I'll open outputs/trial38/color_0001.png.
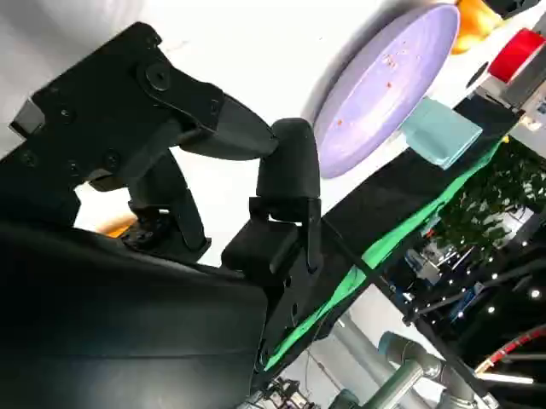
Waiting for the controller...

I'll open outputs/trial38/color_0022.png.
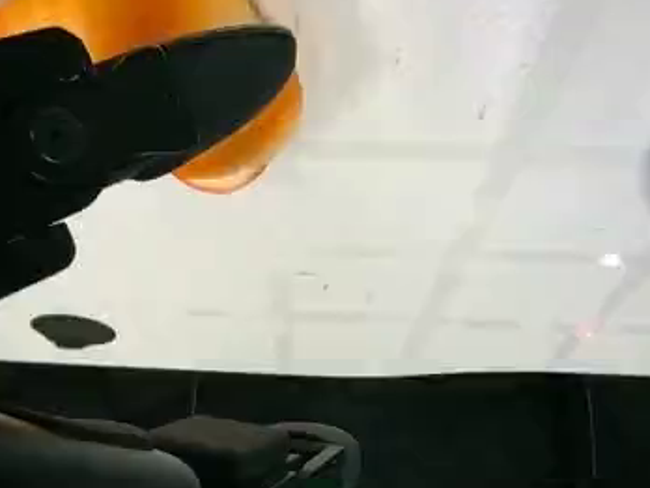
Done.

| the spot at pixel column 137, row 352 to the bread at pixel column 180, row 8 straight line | 36.0 cm |
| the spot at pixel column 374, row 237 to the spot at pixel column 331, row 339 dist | 13.6 cm |
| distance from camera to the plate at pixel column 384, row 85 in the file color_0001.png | 35.5 cm |
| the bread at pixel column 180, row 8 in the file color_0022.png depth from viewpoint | 21.2 cm |
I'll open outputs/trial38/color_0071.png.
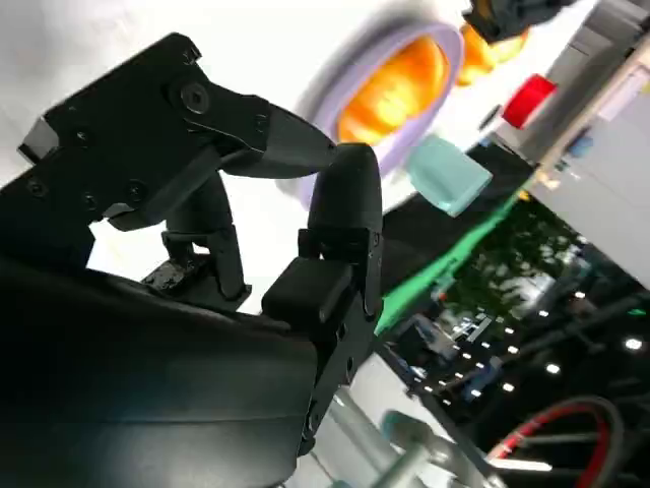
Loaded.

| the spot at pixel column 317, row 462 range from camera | 173.1 cm |
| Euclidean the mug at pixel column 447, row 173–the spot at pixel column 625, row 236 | 243.9 cm |
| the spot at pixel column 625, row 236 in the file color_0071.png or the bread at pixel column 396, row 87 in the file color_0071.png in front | the bread at pixel column 396, row 87 in the file color_0071.png |
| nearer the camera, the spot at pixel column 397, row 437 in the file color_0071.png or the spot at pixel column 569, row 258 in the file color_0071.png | the spot at pixel column 397, row 437 in the file color_0071.png |
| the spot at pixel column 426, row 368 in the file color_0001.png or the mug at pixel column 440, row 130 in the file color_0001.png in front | the mug at pixel column 440, row 130 in the file color_0001.png |
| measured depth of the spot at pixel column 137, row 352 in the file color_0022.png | 52.6 cm |
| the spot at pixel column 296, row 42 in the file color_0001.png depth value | 21.0 cm |
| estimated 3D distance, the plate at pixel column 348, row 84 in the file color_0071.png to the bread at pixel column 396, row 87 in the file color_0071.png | 3.9 cm |
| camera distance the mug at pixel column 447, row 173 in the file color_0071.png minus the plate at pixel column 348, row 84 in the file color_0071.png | 24.7 cm |
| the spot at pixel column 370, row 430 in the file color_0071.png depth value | 163.1 cm |
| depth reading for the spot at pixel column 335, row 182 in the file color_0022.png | 31.8 cm |
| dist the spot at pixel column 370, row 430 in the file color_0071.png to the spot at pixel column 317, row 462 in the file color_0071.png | 30.7 cm |
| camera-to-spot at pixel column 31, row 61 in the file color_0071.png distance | 14.4 cm |
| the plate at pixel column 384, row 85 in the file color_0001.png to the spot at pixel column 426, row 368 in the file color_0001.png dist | 141.7 cm |
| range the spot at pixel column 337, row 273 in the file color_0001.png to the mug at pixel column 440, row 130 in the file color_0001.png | 51.0 cm |
